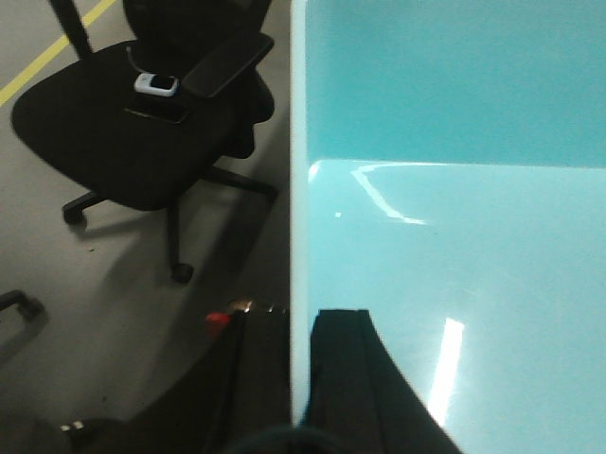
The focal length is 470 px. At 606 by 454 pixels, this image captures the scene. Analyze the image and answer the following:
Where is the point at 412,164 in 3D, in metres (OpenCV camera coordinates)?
(0.062, -0.023, 0.239)

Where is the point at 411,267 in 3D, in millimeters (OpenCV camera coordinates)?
(57, 28, 222)

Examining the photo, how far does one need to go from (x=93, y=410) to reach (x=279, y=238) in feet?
2.923

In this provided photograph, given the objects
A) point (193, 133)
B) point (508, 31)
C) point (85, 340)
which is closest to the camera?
point (508, 31)

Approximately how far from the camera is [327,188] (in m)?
0.242

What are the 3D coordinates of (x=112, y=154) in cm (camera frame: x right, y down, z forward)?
(-39.3, -11.7, 101.4)

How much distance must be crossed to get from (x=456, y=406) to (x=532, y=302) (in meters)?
0.059

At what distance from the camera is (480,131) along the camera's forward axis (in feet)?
0.739

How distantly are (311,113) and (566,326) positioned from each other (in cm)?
15.2

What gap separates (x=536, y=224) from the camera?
22.1 centimetres

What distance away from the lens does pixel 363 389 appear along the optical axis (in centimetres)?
8.1

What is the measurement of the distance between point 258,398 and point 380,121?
0.173 meters

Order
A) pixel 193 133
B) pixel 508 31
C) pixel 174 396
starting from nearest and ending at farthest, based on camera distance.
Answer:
pixel 174 396 < pixel 508 31 < pixel 193 133

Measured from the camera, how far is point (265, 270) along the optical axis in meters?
0.572

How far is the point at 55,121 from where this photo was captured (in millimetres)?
1058

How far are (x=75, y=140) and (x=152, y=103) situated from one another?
0.190 metres

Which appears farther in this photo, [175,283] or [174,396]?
[175,283]

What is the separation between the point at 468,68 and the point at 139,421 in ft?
0.652

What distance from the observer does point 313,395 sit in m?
0.081

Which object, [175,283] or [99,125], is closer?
[99,125]

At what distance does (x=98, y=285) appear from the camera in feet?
4.479

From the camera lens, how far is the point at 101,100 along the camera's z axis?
43.28 inches
